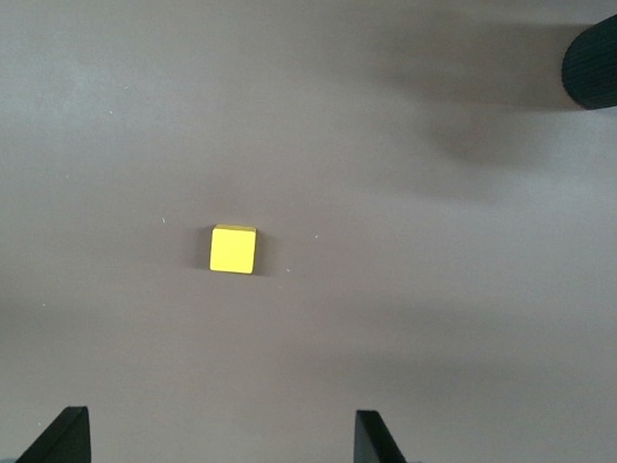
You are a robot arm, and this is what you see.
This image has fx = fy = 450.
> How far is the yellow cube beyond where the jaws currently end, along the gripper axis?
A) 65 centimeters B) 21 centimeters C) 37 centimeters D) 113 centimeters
C
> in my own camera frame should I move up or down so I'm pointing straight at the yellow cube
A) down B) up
B
